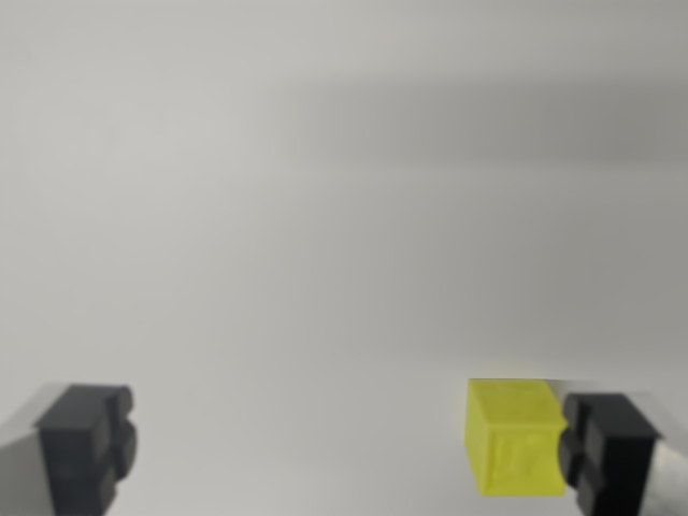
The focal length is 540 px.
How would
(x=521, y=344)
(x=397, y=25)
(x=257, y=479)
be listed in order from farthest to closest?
(x=257, y=479), (x=521, y=344), (x=397, y=25)

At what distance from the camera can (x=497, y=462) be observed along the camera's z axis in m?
0.345

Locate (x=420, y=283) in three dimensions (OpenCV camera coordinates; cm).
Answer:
(4.6, 1.6, 36.6)

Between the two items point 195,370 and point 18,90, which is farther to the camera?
point 195,370

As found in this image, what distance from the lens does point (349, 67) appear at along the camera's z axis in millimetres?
329

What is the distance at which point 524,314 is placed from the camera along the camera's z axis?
37.1cm

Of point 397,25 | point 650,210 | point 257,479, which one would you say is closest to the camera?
point 397,25

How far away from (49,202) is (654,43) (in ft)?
1.262

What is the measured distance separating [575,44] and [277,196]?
0.659 ft

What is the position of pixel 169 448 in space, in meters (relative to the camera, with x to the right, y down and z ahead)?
(-0.135, 0.139, 0.404)

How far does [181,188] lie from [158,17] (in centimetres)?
10.1

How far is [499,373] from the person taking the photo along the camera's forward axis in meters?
0.384

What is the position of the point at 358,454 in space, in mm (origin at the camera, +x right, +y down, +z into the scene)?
(5, 144, 405)

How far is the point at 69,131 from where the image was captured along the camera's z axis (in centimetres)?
34.3

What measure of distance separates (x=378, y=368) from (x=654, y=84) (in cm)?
25.0

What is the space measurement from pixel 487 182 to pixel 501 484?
192 millimetres

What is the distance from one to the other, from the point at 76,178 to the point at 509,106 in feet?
0.902

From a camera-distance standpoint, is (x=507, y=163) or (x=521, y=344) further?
(x=521, y=344)

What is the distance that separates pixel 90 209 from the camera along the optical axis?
355 millimetres

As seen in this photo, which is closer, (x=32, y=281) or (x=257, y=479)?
(x=32, y=281)

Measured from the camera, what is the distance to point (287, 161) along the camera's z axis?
0.345 meters

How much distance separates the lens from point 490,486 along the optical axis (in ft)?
1.143

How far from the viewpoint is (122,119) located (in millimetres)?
340
